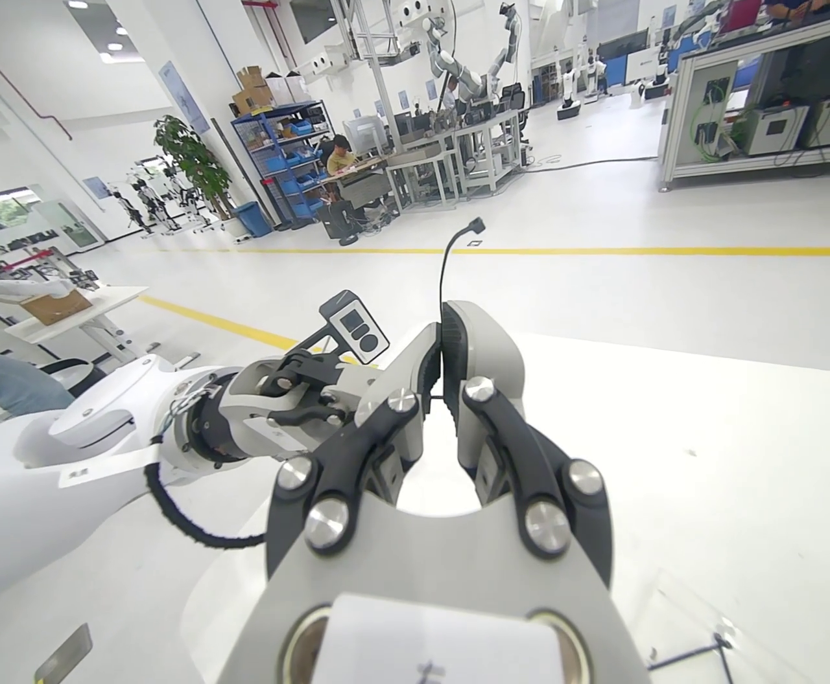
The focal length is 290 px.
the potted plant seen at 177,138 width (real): 0.518 m
